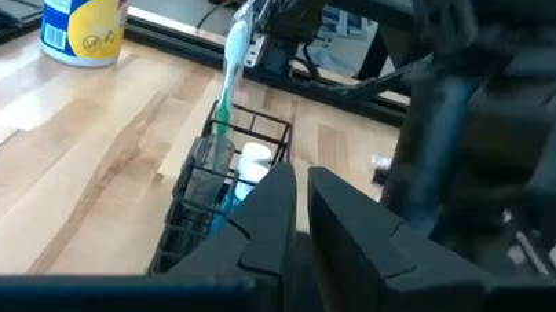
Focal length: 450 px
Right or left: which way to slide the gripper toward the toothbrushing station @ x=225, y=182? Left.
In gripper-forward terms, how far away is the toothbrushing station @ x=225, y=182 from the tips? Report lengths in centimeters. About 20.8 cm.
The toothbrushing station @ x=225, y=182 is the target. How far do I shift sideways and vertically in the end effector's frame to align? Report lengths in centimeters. Left 3.9 cm / down 11.6 cm.
